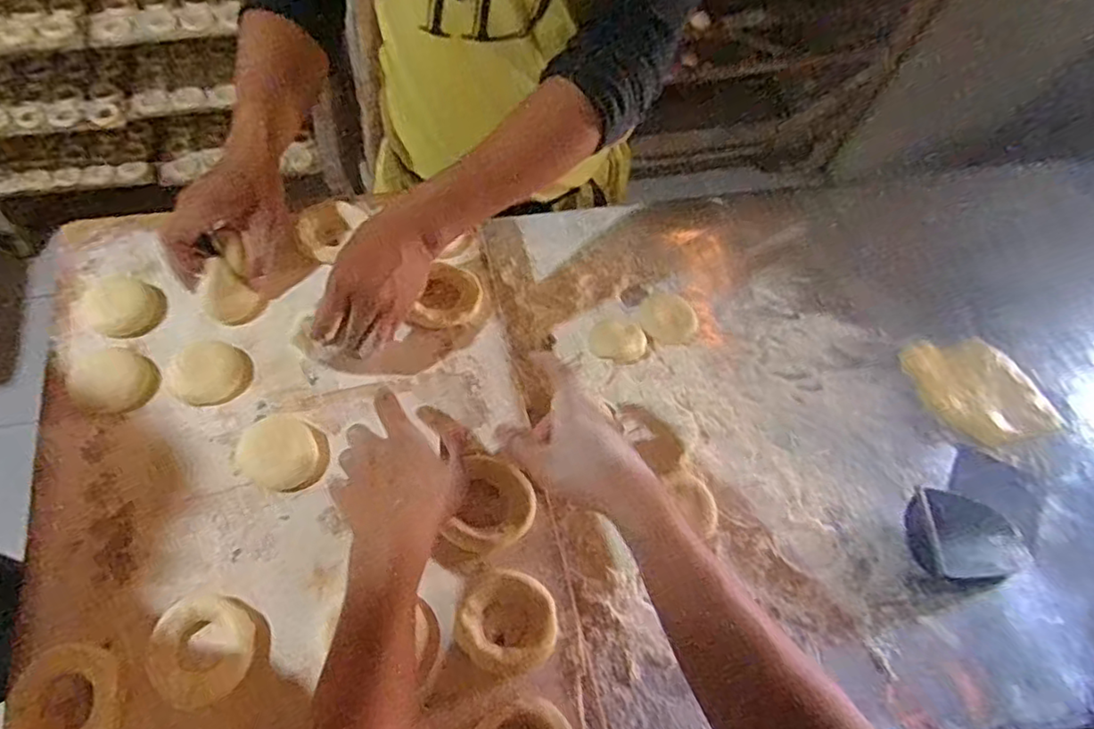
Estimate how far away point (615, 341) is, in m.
0.659
